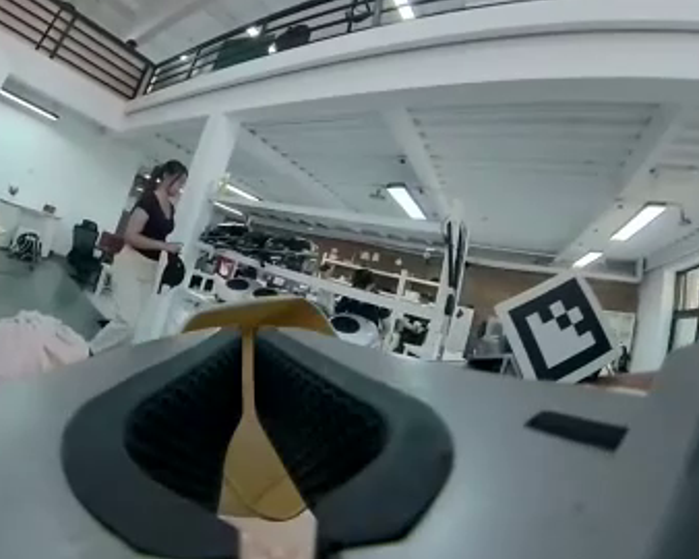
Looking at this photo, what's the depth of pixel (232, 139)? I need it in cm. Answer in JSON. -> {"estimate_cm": 250.9}
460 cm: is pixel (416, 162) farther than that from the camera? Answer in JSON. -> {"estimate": false}
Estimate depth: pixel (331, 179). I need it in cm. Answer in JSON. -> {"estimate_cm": 467.5}
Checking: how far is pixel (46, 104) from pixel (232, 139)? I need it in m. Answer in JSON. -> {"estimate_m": 3.710}
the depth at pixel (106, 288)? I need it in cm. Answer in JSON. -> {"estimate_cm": 346.2}
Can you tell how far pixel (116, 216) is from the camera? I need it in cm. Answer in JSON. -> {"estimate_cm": 453.0}
